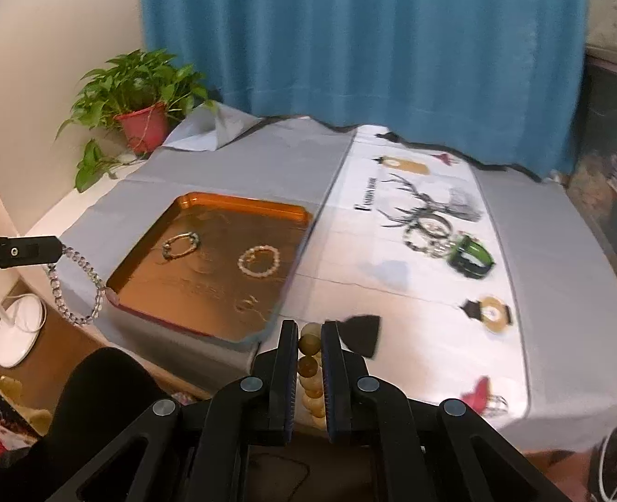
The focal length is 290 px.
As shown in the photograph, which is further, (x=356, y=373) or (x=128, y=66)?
(x=128, y=66)

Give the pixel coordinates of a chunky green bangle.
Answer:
(472, 257)

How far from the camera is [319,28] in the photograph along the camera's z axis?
1.874 ft

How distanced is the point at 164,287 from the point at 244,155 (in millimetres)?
400

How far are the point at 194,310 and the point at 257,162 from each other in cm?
39.1

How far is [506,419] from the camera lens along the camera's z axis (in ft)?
0.724

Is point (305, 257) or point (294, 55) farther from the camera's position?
point (294, 55)

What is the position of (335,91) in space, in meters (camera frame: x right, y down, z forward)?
(0.070, -0.411, 0.655)

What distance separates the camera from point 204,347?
11.36 inches

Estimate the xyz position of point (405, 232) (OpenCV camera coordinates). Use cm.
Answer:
(15.1, -2.8, 42.9)

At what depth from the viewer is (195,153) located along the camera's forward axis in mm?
657

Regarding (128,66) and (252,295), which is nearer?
(252,295)

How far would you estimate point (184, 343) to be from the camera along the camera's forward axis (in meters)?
0.292

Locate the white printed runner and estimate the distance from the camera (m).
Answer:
(422,337), 0.296 m

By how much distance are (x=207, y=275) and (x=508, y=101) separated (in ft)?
2.372

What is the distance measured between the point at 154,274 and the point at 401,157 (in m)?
0.582

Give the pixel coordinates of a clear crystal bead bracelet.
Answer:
[75,291]

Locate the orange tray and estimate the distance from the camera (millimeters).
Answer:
[232,210], 472 millimeters

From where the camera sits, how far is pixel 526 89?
44.3 cm

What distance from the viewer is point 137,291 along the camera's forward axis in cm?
34.1

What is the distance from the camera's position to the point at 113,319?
1.067ft
